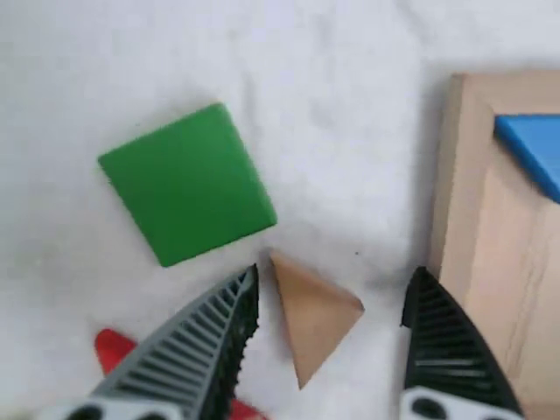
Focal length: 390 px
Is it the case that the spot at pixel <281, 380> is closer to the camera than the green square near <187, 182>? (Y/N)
N
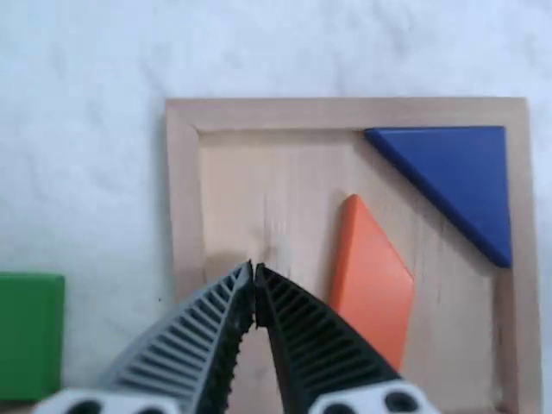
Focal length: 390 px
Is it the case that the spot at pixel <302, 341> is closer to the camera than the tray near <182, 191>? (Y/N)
Y
